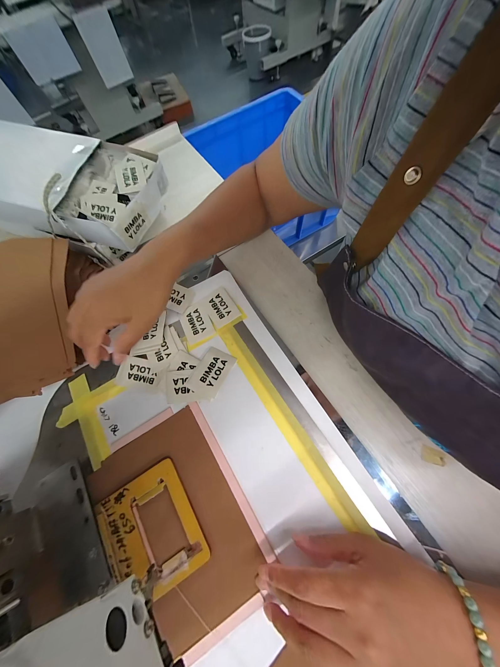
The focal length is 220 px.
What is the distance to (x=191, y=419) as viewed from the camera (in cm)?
27.4

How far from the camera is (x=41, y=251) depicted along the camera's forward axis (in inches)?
11.54

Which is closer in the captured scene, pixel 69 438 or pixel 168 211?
pixel 69 438

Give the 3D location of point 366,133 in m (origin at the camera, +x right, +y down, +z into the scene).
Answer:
(0.088, -0.152, 0.165)

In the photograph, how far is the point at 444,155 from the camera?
14.1cm

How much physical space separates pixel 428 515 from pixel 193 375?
0.310m

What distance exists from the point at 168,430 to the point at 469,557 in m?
0.349

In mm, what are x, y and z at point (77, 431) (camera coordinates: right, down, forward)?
(-223, 127, 281)

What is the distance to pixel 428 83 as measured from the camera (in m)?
0.130

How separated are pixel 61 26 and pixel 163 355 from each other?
2.340 metres

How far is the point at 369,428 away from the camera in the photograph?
27.2 centimetres

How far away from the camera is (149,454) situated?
0.262 metres

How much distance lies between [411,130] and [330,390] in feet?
0.853

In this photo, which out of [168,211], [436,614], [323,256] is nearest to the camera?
[436,614]

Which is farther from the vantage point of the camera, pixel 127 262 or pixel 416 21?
pixel 127 262

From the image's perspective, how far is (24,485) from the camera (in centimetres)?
25.6

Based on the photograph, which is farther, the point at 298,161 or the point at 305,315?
the point at 305,315

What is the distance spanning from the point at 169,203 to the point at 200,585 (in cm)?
57.5

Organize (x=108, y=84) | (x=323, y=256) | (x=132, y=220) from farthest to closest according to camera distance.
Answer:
(x=108, y=84), (x=323, y=256), (x=132, y=220)

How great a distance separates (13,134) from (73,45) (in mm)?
1954

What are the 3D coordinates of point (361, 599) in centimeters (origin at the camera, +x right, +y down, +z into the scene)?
(8.1, 19.4, 15.9)

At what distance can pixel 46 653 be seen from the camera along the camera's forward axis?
0.097 metres

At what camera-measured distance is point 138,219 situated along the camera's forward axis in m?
0.334
